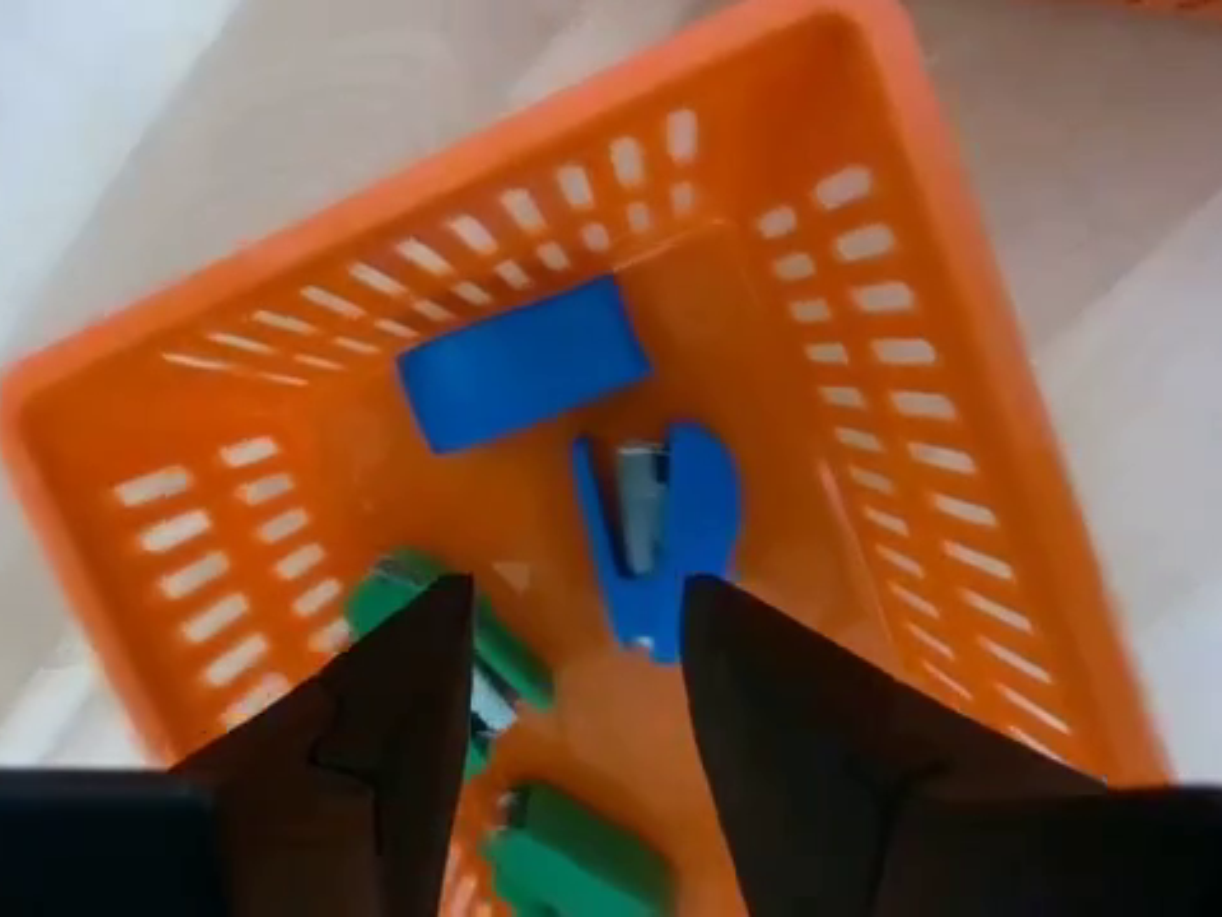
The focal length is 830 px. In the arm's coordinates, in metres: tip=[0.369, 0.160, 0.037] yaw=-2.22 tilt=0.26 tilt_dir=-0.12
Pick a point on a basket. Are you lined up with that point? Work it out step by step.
Basket: pixel (874, 383)
Spot straight below the gripper: (582, 560)
Offset right in the image ≈ 0.040 m
Offset up in the image ≈ 0.029 m
Image right, in the arm's axes = (cos(yaw), sin(yaw)) = (cos(-2.22), sin(-2.22)) = (-0.605, -0.797)
Image up, in the arm's axes = (-sin(yaw), cos(yaw)) = (0.797, -0.605)
Move = offset right × image right + offset up × image up = 0.040 × (-0.605, -0.797) + 0.029 × (0.797, -0.605) = (-0.001, -0.049) m
Goal = tip + move = (0.369, 0.160) + (-0.001, -0.049) = (0.368, 0.111) m
Distance to move = √((-0.001)² + (-0.049)²) = 0.049 m
Lined up (within 0.02 m)? 0.049 ≥ 0.02, so no
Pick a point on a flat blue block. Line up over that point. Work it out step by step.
Flat blue block: pixel (515, 362)
Spot straight below the gripper: (582, 560)
Offset right in the image ≈ -0.010 m
Offset up in the image ≈ 0.033 m
Image right, in the arm's axes = (cos(yaw), sin(yaw)) = (cos(-2.22), sin(-2.22)) = (-0.605, -0.797)
Image up, in the arm's axes = (-sin(yaw), cos(yaw)) = (0.797, -0.605)
Move = offset right × image right + offset up × image up = -0.010 × (-0.605, -0.797) + 0.033 × (0.797, -0.605) = (0.032, -0.012) m
Goal = tip + move = (0.369, 0.160) + (0.032, -0.012) = (0.401, 0.148) m
Distance to move = √(0.032² + (-0.012)²) = 0.034 m
Lined up already (within 0.02 m)? 0.034 ≥ 0.02, so no
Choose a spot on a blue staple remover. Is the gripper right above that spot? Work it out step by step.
Blue staple remover: pixel (658, 518)
Spot straight below the gripper: (582, 560)
Offset right in the image ≈ 0.012 m
Offset up in the image ≈ 0.007 m
Image right, in the arm's axes = (cos(yaw), sin(yaw)) = (cos(-2.22), sin(-2.22)) = (-0.605, -0.797)
Image up, in the arm's axes = (-sin(yaw), cos(yaw)) = (0.797, -0.605)
Move = offset right × image right + offset up × image up = 0.012 × (-0.605, -0.797) + 0.007 × (0.797, -0.605) = (-0.002, -0.014) m
Goal = tip + move = (0.369, 0.160) + (-0.002, -0.014) = (0.367, 0.146) m
Distance to move = √((-0.002)² + (-0.014)²) = 0.014 m
Lined up (within 0.02 m)? 0.014 < 0.02, so yes
